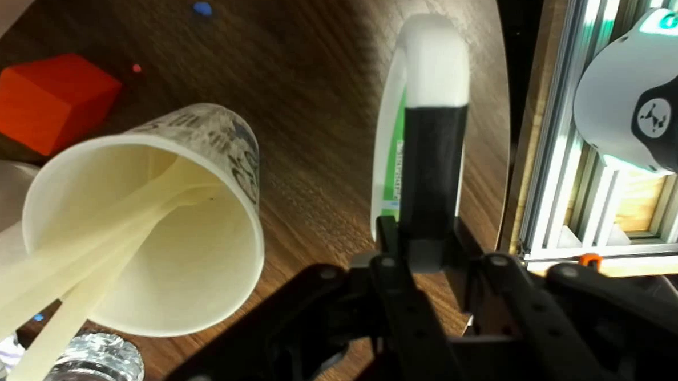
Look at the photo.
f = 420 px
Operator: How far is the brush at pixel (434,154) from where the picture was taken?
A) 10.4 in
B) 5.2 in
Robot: B)
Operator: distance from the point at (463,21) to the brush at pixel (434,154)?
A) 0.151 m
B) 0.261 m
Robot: A)
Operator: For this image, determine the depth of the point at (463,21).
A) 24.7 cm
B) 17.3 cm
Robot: A)
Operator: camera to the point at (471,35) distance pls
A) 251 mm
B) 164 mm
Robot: A)
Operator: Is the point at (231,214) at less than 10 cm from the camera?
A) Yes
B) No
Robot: B)
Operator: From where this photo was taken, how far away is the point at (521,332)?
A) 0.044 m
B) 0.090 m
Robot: B)
